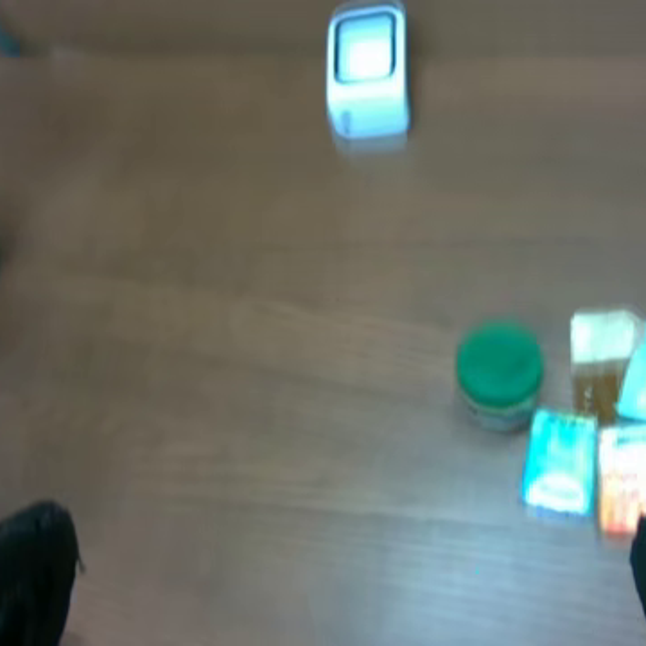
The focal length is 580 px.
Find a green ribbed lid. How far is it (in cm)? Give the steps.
Location: (497, 356)
Edge pixels: (456, 364), (542, 364)
Apparent size = 542 - 456 = 86 px
Physical size ≈ 6.4 cm
Depth = focal length · physical size / apparent size = 580 · 6.4 / 86 = 43.2 cm
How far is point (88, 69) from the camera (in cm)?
90.7
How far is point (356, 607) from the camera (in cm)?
46.3
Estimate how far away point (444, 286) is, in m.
0.576
